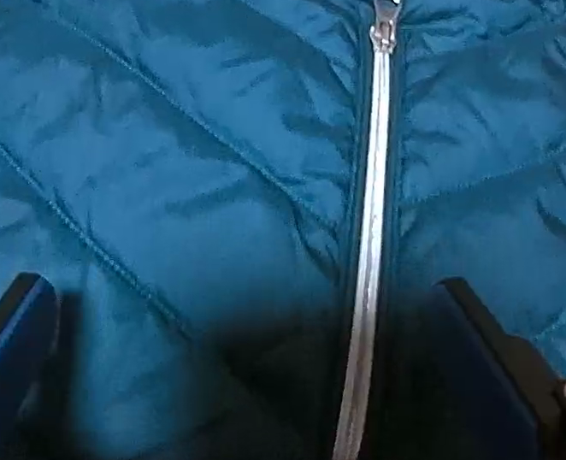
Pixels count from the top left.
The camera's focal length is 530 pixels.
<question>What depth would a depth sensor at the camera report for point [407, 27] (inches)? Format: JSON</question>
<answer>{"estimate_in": 6.9}</answer>
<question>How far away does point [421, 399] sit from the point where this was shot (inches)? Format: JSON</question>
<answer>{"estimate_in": 5.0}</answer>
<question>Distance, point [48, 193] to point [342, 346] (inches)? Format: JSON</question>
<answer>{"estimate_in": 3.6}</answer>
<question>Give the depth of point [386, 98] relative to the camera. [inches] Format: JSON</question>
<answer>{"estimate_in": 6.5}</answer>
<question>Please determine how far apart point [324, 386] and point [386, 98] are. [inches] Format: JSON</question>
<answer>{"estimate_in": 3.6}</answer>
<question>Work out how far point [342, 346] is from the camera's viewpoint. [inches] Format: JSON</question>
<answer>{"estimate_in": 5.2}</answer>
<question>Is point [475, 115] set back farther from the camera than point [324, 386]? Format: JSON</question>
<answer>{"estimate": true}</answer>
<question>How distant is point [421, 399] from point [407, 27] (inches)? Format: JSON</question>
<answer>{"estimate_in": 5.0}</answer>
